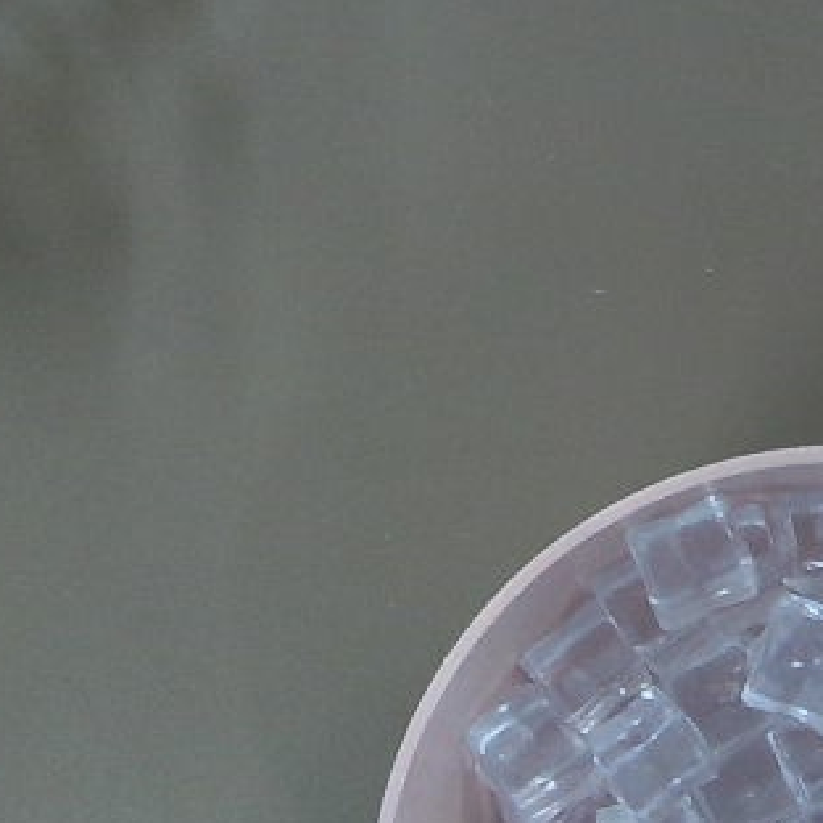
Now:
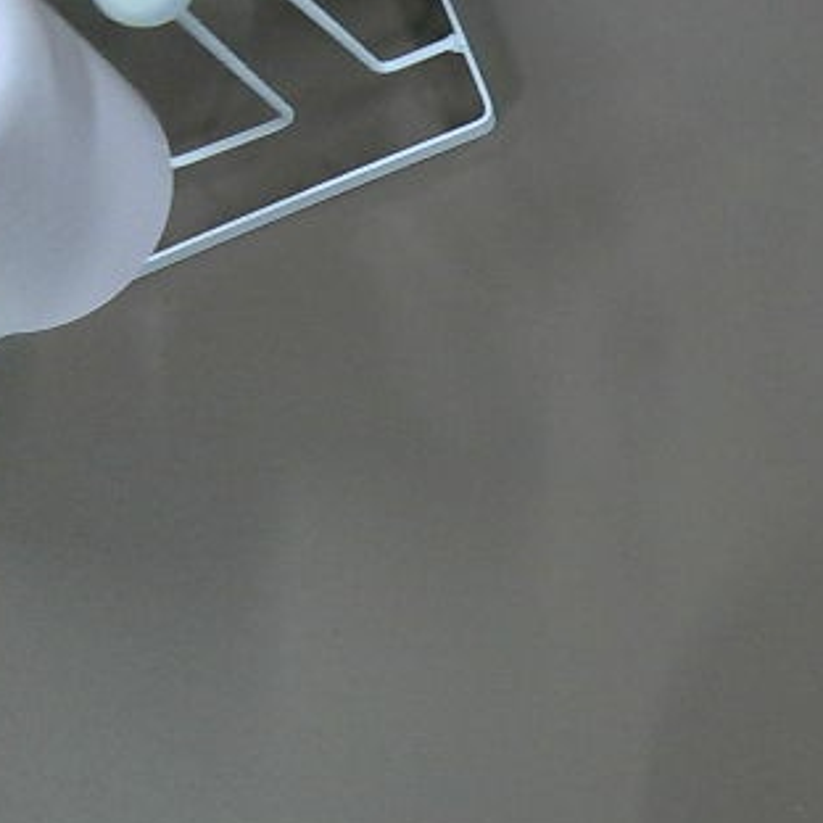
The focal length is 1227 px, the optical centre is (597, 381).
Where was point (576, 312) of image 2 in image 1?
[156, 98]
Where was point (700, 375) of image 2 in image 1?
[278, 152]
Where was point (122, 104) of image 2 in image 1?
out of view
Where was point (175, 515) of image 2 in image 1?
out of view
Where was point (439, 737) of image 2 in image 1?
[36, 536]
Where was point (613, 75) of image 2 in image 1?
out of view
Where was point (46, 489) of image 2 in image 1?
out of view
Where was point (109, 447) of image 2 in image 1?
out of view
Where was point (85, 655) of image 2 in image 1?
out of view
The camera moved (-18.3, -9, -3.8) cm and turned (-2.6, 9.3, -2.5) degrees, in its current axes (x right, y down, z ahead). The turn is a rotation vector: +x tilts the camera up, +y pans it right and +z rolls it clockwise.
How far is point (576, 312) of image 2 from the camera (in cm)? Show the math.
In image 1: (156, 98)
Lens distortion: small
Corrected for the turn = (156, 98) rotated by (2.6, -9.3, 2.5) degrees = (-77, -11)
Disparity in x = -77 - 576 = -653 px
Pixels from centre = -77 - 597 = -674 px
Depth = (focal length * move right - pixels from centre * move ahead) / disparity = (1227 * (-18.3) - (-674) * (-3.8)) / (-653) = (-22454.1 - 2561.2) / (-653) = -25015.3 / (-653) = 38.3 cm
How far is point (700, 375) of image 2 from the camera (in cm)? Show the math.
In image 1: (278, 152)
Lens distortion: small
Corrected for the turn = (278, 152) rotated by (2.6, -9.3, 2.5) degrees = (62, 59)
Disparity in x = 62 - 700 = -638 px
Pixels from centre = 62 - 597 = -535 px
Depth = (focal length * move right - pixels from centre * move ahead) / disparity = (1227 * (-18.3) - (-535) * (-3.8)) / (-638) = (-22454.1 - 2033) / (-638) = -24487.1 / (-638) = 38.4 cm
